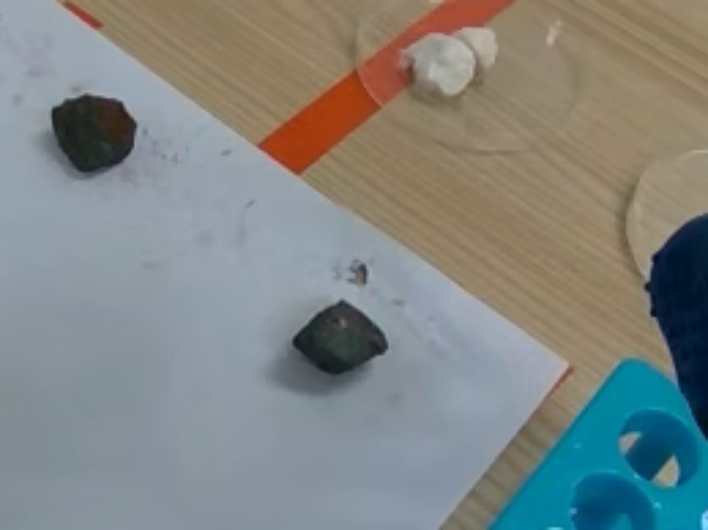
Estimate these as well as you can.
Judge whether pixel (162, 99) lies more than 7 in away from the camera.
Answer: yes
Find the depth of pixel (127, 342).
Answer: roughly 33.1 cm
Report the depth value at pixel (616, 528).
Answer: roughly 30.0 cm
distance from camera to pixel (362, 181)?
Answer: roughly 38.4 cm
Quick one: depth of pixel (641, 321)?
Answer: roughly 36.6 cm
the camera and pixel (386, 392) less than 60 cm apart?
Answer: yes
